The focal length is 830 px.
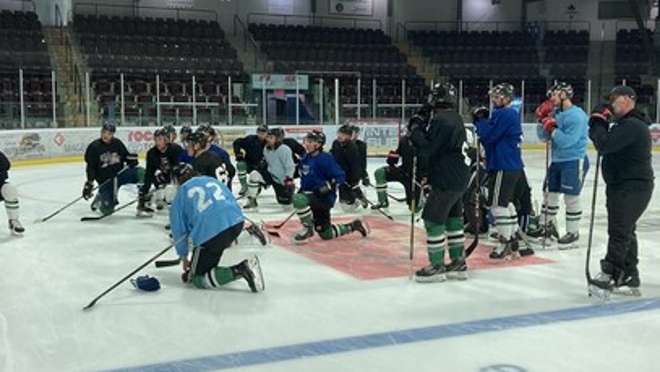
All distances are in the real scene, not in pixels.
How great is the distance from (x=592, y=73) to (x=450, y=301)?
2521cm

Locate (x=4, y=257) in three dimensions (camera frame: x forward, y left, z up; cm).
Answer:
(726, 284, -62)

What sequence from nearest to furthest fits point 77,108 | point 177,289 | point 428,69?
point 177,289, point 77,108, point 428,69

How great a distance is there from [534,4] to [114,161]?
2612 centimetres

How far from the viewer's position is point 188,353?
4.38 metres

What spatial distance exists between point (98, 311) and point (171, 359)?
1249 mm

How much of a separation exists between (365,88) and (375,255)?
15876 mm

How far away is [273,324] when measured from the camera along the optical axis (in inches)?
196

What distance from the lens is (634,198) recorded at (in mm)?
5658

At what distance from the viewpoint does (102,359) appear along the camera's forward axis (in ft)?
14.0

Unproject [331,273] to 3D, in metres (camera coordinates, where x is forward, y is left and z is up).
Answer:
(6.56, -0.01, -0.69)

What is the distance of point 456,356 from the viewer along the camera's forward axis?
4.32 meters

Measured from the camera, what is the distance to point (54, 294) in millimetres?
5804

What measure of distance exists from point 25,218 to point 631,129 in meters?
7.01

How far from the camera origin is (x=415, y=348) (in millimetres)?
4482

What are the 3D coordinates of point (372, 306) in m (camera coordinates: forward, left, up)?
(5.46, -0.28, -0.79)

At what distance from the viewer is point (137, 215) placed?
9992mm

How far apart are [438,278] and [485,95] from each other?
20.6m

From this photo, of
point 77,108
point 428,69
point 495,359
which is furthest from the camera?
point 428,69

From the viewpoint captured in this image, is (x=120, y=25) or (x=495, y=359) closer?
(x=495, y=359)

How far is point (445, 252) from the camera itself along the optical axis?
6670 millimetres

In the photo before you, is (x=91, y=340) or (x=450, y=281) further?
(x=450, y=281)

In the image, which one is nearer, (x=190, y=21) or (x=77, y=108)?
(x=77, y=108)
